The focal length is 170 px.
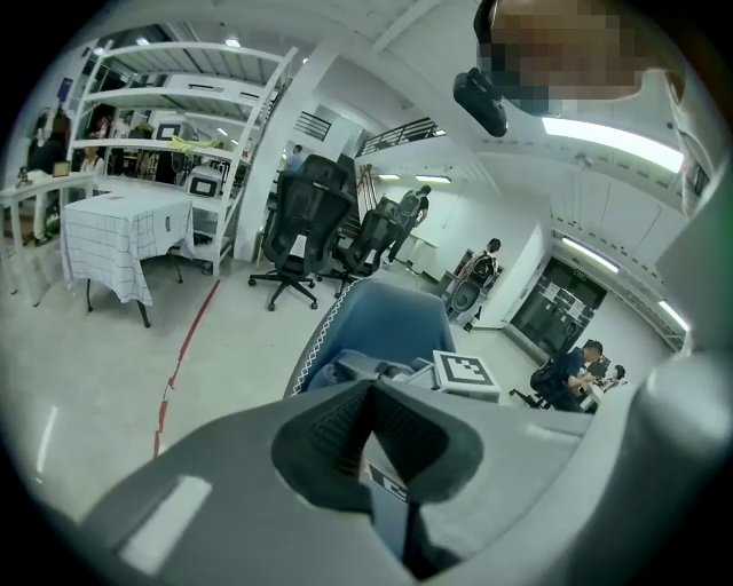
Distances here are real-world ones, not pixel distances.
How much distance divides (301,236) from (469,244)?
3.246 m

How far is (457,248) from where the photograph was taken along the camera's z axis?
10.847 feet

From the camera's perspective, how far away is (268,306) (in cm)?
121.8

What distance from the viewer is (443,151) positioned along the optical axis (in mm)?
2697

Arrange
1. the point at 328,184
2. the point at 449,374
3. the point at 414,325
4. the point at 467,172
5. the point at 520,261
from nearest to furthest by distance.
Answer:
the point at 449,374 < the point at 414,325 < the point at 328,184 < the point at 520,261 < the point at 467,172

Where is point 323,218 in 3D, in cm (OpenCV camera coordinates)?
(-30.2, -51.3, 106.9)

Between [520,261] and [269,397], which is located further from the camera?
[520,261]

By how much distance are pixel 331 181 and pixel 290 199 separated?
27.9 centimetres

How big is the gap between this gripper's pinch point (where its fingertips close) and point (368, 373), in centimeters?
7.5

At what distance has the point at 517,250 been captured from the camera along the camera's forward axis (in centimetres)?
235.8

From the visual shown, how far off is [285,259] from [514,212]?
3685 millimetres

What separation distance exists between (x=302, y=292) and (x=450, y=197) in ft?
13.145

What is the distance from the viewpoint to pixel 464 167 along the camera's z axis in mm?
2867

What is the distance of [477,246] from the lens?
9.723ft

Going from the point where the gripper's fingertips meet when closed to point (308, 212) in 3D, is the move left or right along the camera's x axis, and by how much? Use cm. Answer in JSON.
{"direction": "left", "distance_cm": 39.5}

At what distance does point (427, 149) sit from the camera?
2929 mm

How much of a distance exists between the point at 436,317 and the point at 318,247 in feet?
3.575

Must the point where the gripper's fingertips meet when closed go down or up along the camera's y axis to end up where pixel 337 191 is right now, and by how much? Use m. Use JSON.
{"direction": "up", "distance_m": 0.686}

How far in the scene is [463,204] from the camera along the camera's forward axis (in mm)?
3289

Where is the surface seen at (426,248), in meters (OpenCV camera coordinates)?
(1.293, -1.046, 3.712)

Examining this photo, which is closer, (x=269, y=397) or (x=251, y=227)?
(x=269, y=397)

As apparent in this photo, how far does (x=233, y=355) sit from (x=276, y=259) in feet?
2.231

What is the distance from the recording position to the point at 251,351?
86.6cm

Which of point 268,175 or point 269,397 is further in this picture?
point 268,175

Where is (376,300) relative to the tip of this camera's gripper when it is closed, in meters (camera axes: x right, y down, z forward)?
(0.004, -0.045, 0.175)

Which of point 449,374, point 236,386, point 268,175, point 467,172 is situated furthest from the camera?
point 467,172

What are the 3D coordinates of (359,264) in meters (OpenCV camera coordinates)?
(-0.104, -0.313, 1.756)
